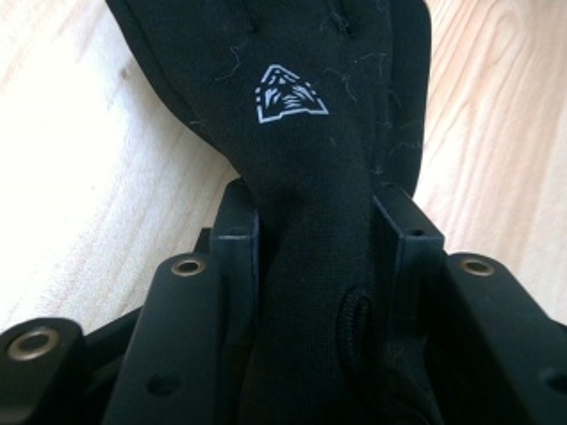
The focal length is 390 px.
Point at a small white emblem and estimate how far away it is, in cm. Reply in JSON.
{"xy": [287, 95], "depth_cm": 9.3}
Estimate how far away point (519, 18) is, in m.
0.18
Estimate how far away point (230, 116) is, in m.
0.09
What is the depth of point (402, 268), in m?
0.08
